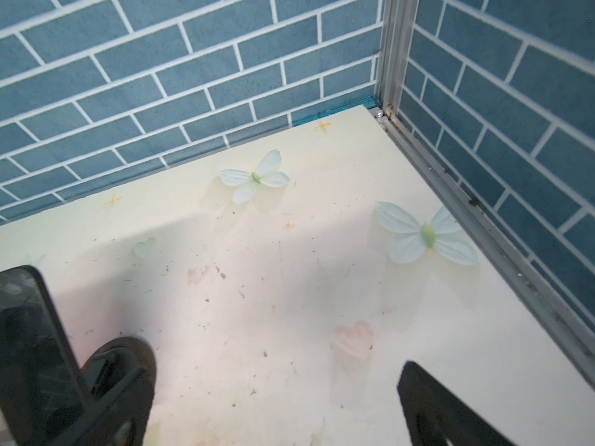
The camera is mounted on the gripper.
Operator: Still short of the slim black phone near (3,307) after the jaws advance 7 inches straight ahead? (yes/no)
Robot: No.
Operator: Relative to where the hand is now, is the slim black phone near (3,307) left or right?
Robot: left
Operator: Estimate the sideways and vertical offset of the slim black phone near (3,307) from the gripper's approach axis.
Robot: 7.6 inches to the left, 1.5 inches down.
